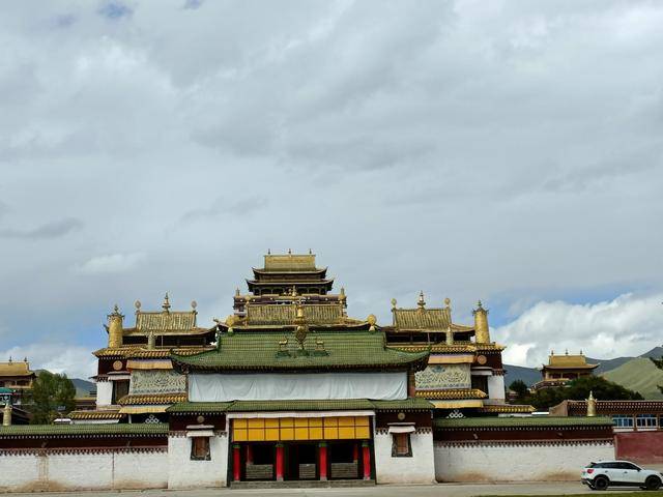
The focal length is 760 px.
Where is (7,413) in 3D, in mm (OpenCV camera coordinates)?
(-20434, 10430, 47875)

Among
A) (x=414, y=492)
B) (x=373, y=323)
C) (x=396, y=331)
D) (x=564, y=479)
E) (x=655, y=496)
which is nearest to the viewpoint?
(x=655, y=496)

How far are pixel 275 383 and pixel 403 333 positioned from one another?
23904 millimetres

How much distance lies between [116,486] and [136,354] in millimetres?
18690

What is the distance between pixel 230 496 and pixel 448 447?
1408cm

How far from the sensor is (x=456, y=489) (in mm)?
38219

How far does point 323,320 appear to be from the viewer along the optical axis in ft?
218

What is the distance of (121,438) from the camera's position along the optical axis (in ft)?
141

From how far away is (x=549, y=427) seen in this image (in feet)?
145

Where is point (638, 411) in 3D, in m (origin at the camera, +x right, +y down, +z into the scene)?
(30.07, 15.97, 74.25)

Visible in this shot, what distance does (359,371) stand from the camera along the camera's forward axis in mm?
44500

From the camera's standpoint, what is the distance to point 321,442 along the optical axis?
138 feet

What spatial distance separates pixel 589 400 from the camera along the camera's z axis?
49.9m

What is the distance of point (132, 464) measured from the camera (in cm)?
4266

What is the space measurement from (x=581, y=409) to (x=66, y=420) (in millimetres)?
48172

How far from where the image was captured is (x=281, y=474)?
41.4 meters

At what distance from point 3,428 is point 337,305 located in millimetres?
31920

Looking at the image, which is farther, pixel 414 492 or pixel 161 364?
pixel 161 364

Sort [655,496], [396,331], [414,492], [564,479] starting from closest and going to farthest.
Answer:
[655,496]
[414,492]
[564,479]
[396,331]

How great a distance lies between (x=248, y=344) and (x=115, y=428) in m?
8.99

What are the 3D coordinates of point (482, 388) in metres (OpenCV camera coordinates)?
(12.28, 11.43, 61.78)

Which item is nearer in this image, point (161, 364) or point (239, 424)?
point (239, 424)

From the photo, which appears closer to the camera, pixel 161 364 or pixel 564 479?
pixel 564 479
